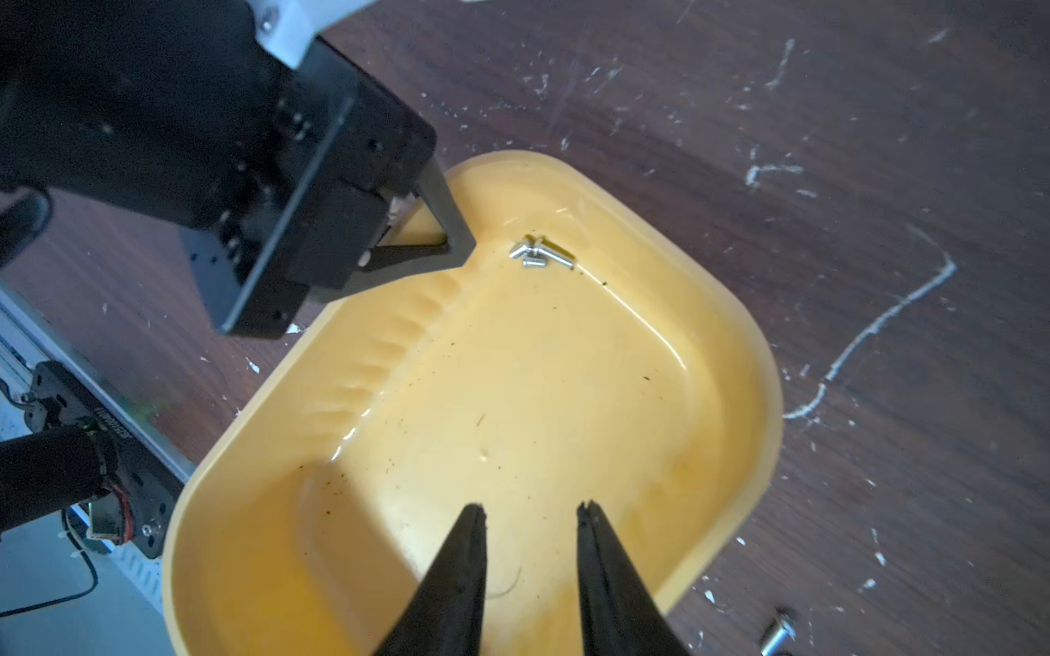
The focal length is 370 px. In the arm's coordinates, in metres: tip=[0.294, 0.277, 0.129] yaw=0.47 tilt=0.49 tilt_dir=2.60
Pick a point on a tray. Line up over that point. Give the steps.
Tray: pixel (497, 384)
Where the gripper would land: (581, 409)
Offset right in the picture ≈ -0.048 m
Offset up in the picture ≈ 0.011 m
Picture right, in the arm's axes = (cos(yaw), sin(yaw)) = (cos(0.47), sin(0.47)) = (0.892, 0.453)
Picture up, in the arm's axes = (-sin(yaw), cos(yaw)) = (-0.453, 0.892)
Move = offset right * picture right + offset up * picture up = -0.048 * (0.892, 0.453) + 0.011 * (-0.453, 0.892) = (-0.048, -0.012) m
Goal = tip + move = (0.294, 0.277) + (-0.048, -0.012) = (0.246, 0.265) m
Length of the move = sqrt((-0.048)^2 + (-0.012)^2) = 0.049 m
Lined up before the move (within 0.02 m)? 0.049 >= 0.02, so no
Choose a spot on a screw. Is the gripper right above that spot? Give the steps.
Screw: pixel (782, 630)
Where the gripper would land: (581, 409)
Offset right in the picture ≈ 0.104 m
Offset up in the picture ≈ -0.100 m
Picture right, in the arm's axes = (cos(yaw), sin(yaw)) = (cos(0.47), sin(0.47)) = (0.892, 0.453)
Picture up, in the arm's axes = (-sin(yaw), cos(yaw)) = (-0.453, 0.892)
Move = offset right * picture right + offset up * picture up = 0.104 * (0.892, 0.453) + (-0.100) * (-0.453, 0.892) = (0.138, -0.042) m
Goal = tip + move = (0.294, 0.277) + (0.138, -0.042) = (0.432, 0.235) m
Length of the move = sqrt(0.138^2 + (-0.042)^2) = 0.144 m
Lined up (within 0.02 m)? 0.144 >= 0.02, so no
